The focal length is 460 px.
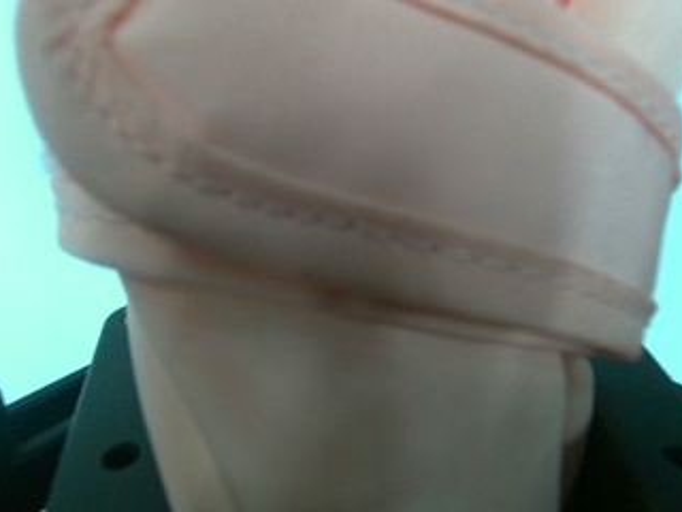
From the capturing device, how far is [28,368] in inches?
5.92

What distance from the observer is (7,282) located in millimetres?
152

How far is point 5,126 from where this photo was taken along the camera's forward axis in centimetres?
15.6

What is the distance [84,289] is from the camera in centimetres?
15.5

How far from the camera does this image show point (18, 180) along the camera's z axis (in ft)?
0.509

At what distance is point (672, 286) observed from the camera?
0.186m

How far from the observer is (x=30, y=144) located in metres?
0.157

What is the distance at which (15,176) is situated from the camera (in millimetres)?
155

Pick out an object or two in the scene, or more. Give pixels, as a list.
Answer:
- glove (369, 214)
